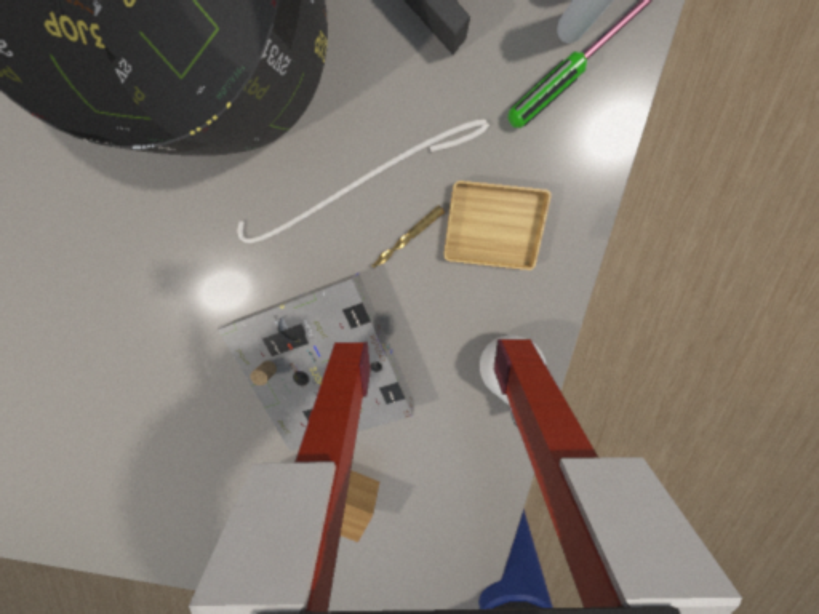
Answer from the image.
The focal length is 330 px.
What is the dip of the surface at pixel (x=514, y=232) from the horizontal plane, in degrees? 0
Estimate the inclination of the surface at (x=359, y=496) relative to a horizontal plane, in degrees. 90
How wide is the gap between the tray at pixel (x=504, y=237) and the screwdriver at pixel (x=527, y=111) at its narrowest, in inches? 1.6
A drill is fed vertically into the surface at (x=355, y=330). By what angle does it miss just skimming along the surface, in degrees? 90
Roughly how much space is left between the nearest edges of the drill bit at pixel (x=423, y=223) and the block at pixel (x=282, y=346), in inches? 0.6
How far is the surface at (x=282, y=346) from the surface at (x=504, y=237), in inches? 8.5
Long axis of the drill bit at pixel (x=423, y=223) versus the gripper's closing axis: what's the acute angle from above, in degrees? 39
